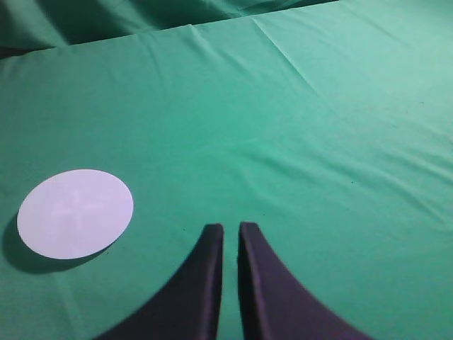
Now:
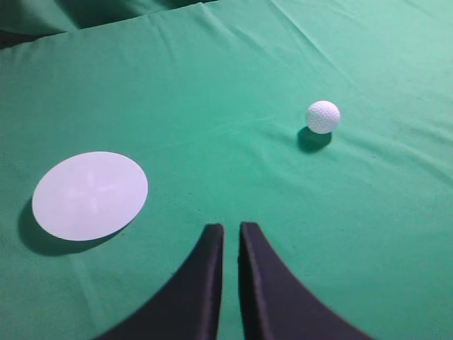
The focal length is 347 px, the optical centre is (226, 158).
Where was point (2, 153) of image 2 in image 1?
out of view
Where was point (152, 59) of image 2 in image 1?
[141, 78]
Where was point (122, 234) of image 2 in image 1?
[107, 253]
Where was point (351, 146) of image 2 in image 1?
[331, 171]
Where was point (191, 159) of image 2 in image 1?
[177, 178]
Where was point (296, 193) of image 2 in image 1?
[278, 214]
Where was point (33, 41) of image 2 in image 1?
[22, 55]
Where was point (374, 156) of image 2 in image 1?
[352, 181]
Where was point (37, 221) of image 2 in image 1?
[21, 238]
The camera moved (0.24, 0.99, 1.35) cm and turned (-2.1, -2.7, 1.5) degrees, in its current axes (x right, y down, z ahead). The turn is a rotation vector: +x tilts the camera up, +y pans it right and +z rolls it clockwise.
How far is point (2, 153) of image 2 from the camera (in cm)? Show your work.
Match in image 1: out of view, so can't triangulate
Estimated depth: about 44.8 cm
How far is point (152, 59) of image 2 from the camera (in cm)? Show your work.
Match in image 1: (141, 78)
Lens distortion: small
With the camera's turn undone = (141, 78) rotated by (2.1, 2.7, -1.5) degrees = (155, 67)
Disparity in y = 67 - 59 = 8 px, too small to triangulate
Estimated depth: about 57.3 cm
